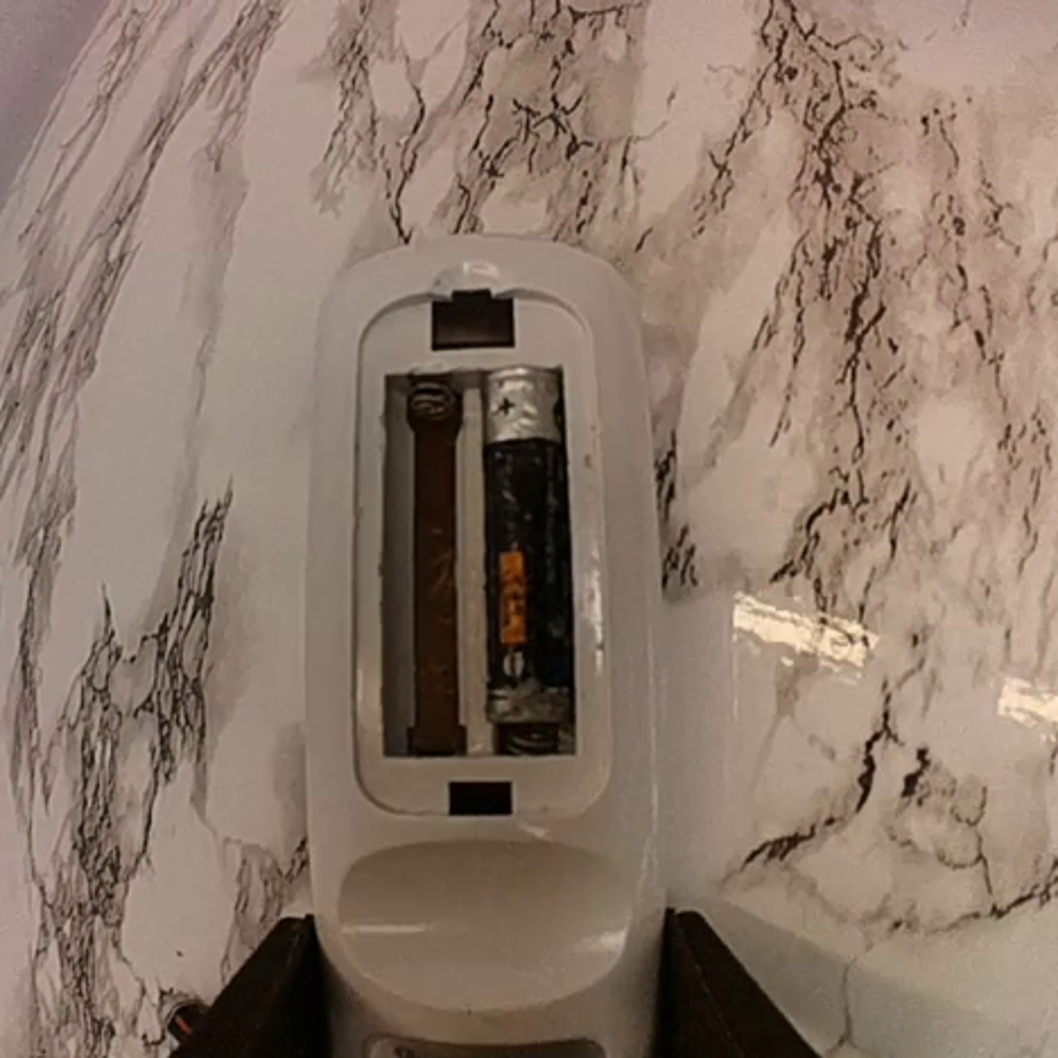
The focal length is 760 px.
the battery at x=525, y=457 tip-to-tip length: 45 mm
